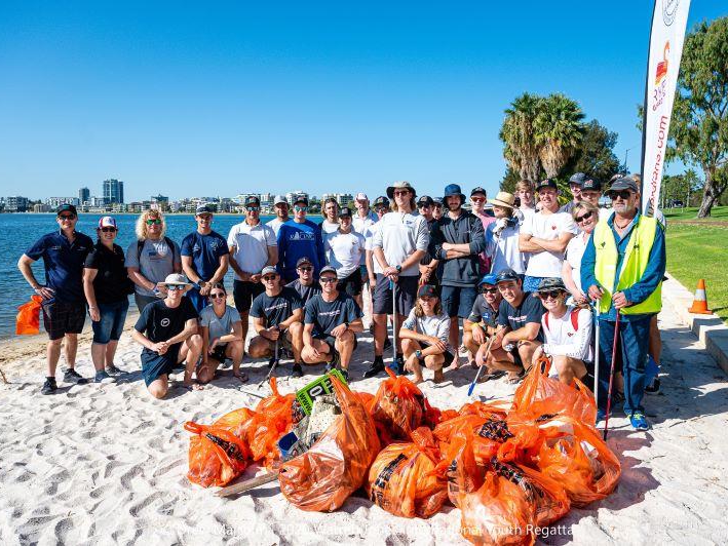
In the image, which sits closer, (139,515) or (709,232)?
(139,515)

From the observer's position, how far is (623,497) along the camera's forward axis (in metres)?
3.41

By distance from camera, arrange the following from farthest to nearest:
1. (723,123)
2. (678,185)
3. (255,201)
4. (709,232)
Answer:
(678,185) > (723,123) > (709,232) > (255,201)

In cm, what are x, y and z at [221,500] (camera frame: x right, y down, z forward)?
(-101, 161, 353)

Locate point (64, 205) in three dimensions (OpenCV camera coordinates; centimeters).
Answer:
(-365, -82, 608)

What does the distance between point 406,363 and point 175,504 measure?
310cm

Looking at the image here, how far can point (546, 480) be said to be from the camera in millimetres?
3099

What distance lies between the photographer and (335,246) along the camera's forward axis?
7.25 metres

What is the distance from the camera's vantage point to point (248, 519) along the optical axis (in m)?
3.30

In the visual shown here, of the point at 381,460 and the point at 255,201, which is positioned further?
the point at 255,201

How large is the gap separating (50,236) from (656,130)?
6402 millimetres

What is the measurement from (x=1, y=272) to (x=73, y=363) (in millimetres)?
21968

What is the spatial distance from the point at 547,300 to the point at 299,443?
2833 mm

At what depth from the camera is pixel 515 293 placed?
18.5 feet

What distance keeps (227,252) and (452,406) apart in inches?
143

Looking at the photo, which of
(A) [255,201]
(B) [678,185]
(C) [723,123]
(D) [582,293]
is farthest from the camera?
(B) [678,185]

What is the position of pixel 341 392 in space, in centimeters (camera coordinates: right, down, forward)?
(-16, 84, 348)

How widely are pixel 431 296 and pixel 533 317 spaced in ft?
3.94

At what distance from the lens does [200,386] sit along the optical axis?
5948 millimetres

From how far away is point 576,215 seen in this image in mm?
5229

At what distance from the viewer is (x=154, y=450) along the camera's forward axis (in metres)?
4.38

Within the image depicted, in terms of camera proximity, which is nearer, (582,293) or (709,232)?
(582,293)

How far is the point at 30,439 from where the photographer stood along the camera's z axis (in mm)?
4664
